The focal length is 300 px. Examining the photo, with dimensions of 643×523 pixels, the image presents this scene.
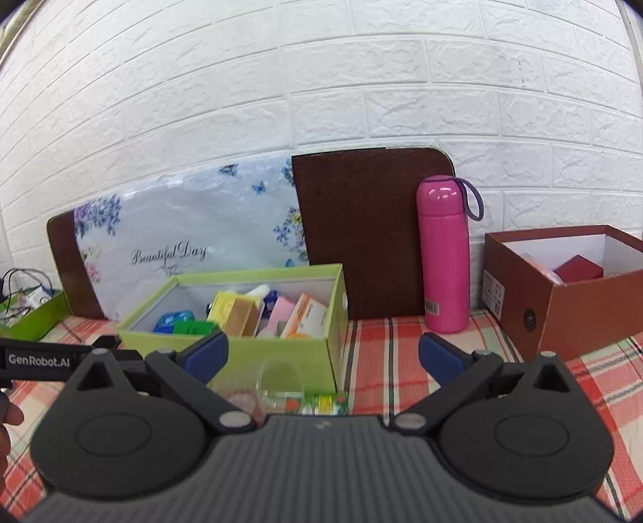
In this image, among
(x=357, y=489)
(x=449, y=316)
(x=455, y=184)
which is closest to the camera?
(x=357, y=489)

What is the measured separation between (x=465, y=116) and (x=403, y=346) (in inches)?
12.57

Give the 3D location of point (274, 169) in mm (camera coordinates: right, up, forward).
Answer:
(-65, 123, 380)

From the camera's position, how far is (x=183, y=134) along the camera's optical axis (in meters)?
0.396

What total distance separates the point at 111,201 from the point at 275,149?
0.317m

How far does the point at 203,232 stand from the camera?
0.424m

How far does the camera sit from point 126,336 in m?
0.307

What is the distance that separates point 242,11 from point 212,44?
6.9cm

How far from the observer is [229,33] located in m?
0.331

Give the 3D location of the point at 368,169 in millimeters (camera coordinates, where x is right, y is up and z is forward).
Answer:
(57, 118, 368)

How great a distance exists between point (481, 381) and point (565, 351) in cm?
29.8

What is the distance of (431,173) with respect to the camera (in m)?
0.359

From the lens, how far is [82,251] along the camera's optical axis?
1.533 ft

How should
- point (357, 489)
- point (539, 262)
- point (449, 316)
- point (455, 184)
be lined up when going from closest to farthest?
1. point (357, 489)
2. point (455, 184)
3. point (449, 316)
4. point (539, 262)

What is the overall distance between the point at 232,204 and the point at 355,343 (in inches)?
9.96

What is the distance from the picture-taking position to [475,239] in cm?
40.2

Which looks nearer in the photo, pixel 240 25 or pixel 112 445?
pixel 112 445

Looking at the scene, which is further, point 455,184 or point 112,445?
point 455,184

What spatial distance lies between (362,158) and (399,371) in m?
0.263

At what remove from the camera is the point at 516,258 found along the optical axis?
0.294m

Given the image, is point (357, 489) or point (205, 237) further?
point (205, 237)

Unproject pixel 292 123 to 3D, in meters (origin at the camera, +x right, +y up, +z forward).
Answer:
(-0.043, 0.189, 0.377)

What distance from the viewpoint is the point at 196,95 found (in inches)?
14.64
